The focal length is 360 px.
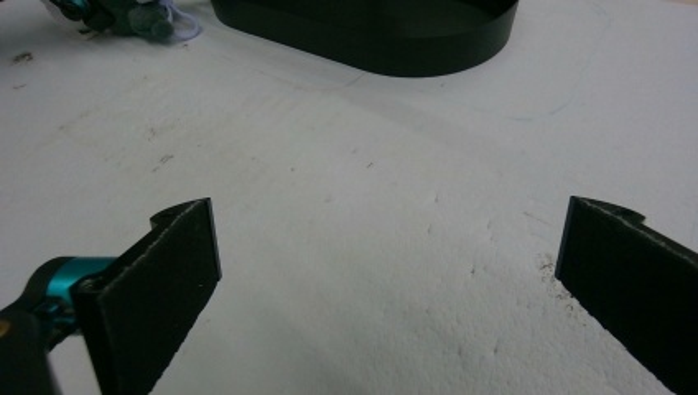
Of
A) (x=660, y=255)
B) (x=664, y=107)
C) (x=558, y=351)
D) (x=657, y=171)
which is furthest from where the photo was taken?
(x=664, y=107)

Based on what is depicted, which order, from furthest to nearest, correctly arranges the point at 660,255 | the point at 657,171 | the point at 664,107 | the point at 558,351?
1. the point at 664,107
2. the point at 657,171
3. the point at 558,351
4. the point at 660,255

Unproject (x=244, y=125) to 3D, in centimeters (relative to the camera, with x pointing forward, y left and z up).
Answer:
(23.4, 6.8, 4.7)

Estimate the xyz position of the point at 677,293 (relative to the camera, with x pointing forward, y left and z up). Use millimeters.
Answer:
(64, -59, -17)

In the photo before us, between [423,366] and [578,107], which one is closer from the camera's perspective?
[423,366]

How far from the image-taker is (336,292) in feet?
0.51

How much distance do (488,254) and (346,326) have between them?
70 millimetres

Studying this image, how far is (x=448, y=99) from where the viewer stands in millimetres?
232

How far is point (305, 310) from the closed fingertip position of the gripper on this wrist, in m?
0.06

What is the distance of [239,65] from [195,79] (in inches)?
1.42

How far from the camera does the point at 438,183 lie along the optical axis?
188mm

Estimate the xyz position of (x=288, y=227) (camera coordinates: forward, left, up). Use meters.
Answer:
(0.179, 0.030, -0.015)

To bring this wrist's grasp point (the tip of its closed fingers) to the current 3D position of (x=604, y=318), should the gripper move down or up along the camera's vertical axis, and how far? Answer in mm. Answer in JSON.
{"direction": "down", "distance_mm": 21}

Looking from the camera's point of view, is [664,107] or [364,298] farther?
[664,107]

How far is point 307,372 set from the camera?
136 millimetres

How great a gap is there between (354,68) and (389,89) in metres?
0.04

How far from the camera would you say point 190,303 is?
3.08 inches

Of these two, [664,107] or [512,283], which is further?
[664,107]

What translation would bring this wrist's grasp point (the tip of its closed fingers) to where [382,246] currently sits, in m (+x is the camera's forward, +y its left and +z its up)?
(0.055, -0.007, -0.016)

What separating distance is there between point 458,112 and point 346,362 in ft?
0.53

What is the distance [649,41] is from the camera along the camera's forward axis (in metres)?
0.25

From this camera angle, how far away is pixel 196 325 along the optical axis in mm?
151

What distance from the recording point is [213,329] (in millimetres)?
149

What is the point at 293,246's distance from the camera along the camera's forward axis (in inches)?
6.78

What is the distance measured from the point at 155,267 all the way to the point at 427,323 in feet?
0.36

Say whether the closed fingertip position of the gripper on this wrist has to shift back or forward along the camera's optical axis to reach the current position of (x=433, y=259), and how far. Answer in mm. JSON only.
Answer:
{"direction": "forward", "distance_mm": 49}

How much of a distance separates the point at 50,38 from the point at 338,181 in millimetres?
358
